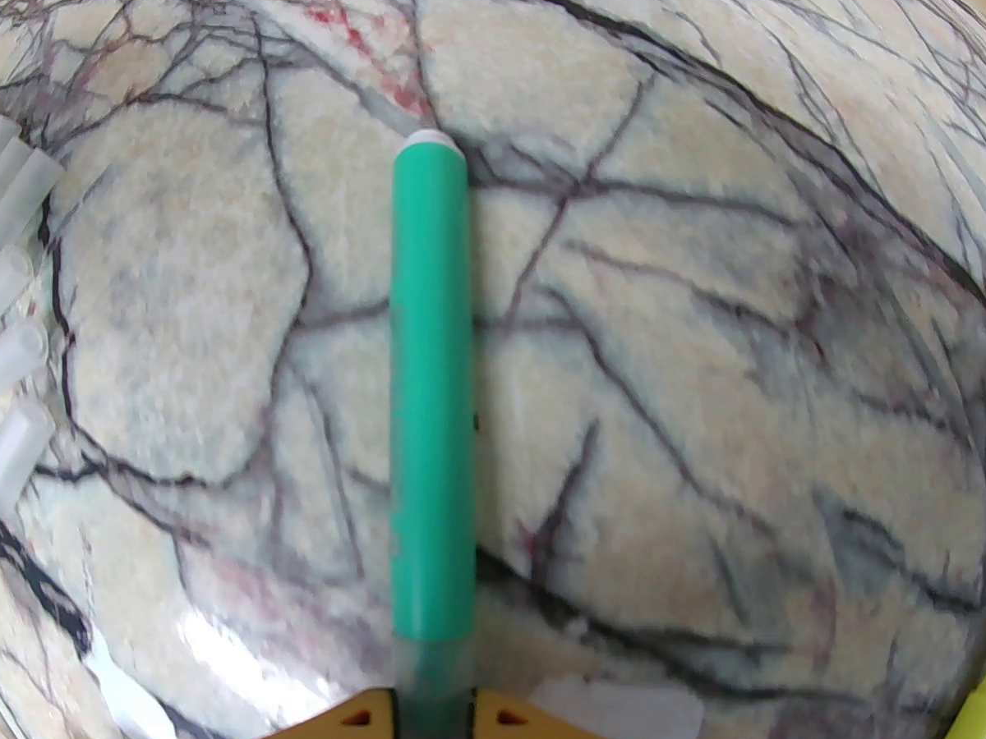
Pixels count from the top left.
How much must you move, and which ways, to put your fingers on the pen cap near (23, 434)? About 0.116 meters left, 0.022 meters up and 0.043 meters forward.
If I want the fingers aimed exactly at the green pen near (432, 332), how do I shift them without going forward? 0.003 meters left and 0.051 meters up to line up with the green pen near (432, 332).
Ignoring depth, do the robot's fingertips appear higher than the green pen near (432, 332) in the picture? No.
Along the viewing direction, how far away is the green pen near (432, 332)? About 0.096 meters.
